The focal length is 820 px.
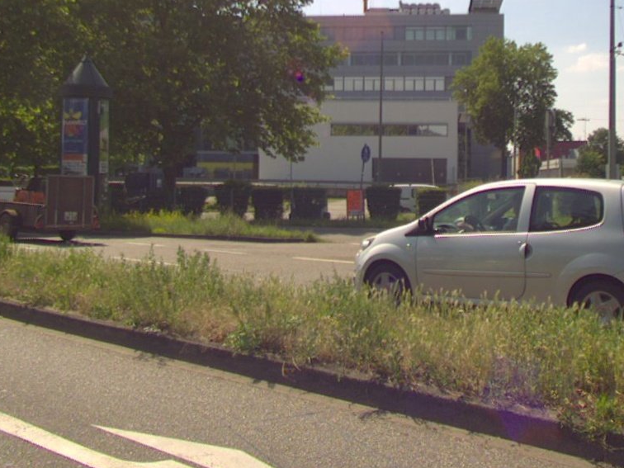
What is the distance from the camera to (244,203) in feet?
115

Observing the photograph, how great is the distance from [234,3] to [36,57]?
8469 millimetres

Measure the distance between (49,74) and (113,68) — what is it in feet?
12.7

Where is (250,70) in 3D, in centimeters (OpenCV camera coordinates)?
(-290, -757, 3880)

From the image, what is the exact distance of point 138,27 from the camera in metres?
39.8

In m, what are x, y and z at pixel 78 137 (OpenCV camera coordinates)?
(-7.31, -2.97, 25.82)

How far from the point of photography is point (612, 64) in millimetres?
35603

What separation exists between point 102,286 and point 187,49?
87.7 feet

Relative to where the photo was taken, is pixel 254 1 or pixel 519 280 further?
pixel 254 1

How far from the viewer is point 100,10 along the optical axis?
123ft

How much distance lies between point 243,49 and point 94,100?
391 inches

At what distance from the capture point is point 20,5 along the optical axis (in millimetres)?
29427

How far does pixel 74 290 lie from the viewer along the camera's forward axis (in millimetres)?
8249

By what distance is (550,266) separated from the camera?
744 centimetres

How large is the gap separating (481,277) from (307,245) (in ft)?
48.5

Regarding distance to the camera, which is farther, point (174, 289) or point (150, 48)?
point (150, 48)

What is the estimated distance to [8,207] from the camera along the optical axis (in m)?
20.9

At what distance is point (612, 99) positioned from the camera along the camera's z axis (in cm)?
3565

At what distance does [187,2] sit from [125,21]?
272 centimetres

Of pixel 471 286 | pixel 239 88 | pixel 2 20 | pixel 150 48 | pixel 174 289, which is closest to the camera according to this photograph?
pixel 174 289

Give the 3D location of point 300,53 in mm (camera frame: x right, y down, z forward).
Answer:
(-506, -8082, 37255)

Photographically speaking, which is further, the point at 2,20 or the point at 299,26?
the point at 299,26

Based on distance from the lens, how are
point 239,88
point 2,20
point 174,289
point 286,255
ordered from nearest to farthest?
point 174,289, point 286,255, point 2,20, point 239,88
